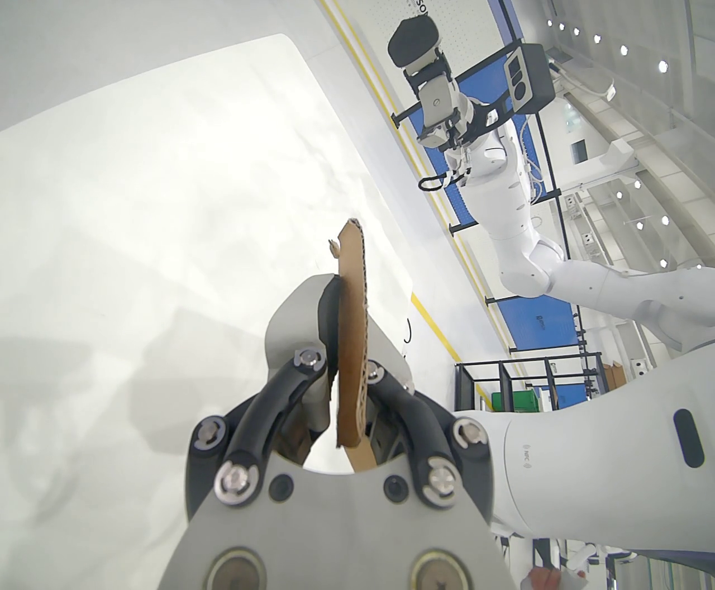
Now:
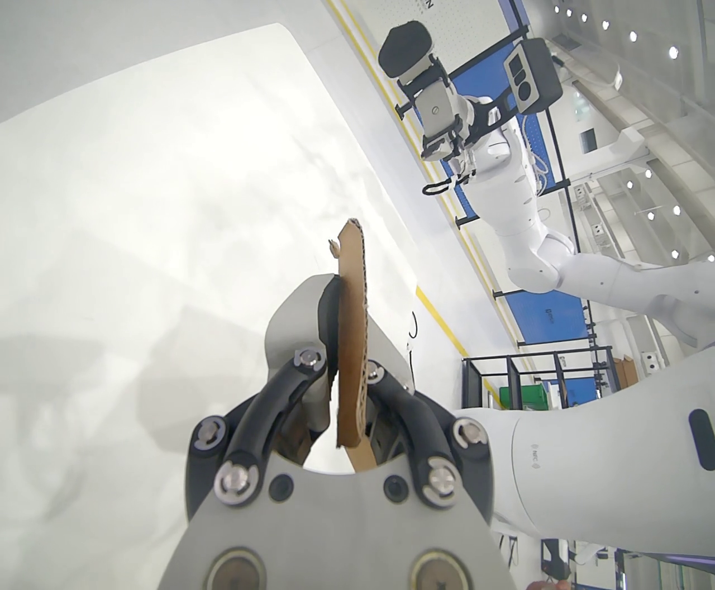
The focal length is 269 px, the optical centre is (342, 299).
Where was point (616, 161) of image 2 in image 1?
[606, 172]
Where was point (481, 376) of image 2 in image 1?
[474, 382]
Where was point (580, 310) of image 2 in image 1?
[571, 317]
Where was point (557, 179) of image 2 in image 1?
[548, 188]
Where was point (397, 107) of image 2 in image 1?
[394, 116]
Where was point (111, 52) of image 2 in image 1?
[114, 54]
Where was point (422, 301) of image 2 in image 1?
[417, 307]
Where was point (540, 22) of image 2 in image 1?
[534, 35]
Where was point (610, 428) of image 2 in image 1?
[598, 428]
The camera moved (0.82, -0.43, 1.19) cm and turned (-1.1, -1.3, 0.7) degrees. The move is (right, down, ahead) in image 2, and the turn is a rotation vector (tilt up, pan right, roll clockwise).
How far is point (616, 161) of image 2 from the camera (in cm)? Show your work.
Same point in image 1: (606, 172)
Lens distortion: too large to triangulate
Depth by eye ≈ 360.3 cm
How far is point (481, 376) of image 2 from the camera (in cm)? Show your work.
Same point in image 1: (474, 382)
Lens distortion: small
With the camera's turn undone = (474, 382) rotated by (1.1, 1.3, -0.7) degrees = (482, 376)
Parallax in x = 482 - 481 = 1 px, too small to triangulate
Depth by eye ≈ 259.1 cm
